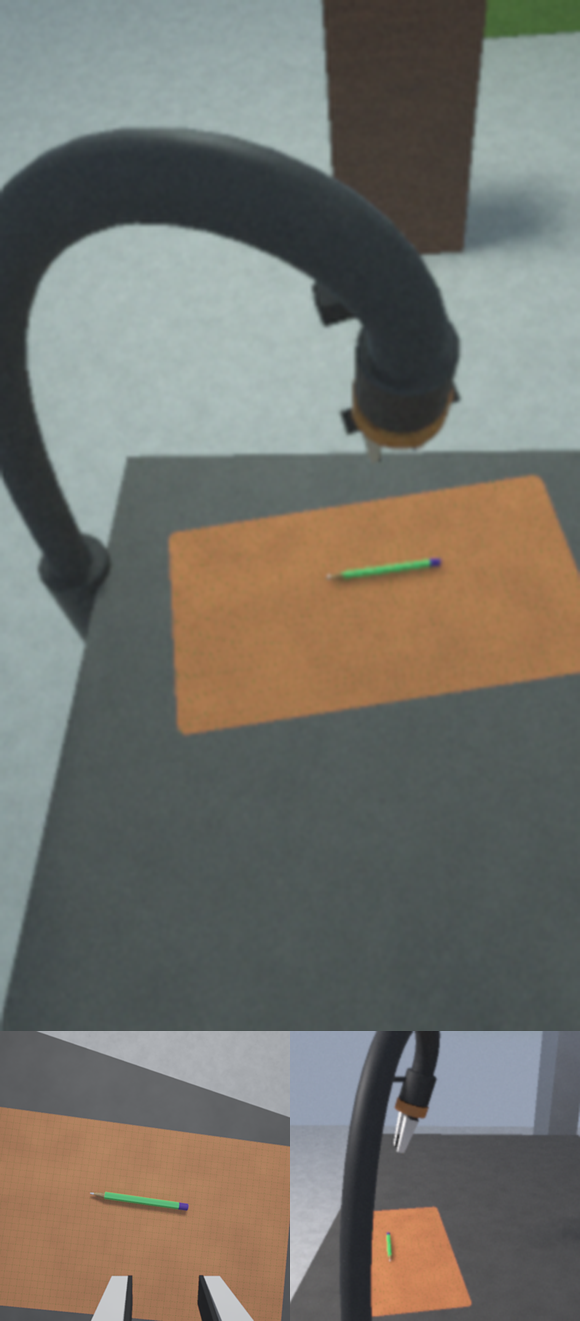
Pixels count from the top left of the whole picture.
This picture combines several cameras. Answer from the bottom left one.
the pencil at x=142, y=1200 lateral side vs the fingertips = left
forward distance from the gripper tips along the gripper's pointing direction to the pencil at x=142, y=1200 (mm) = 267
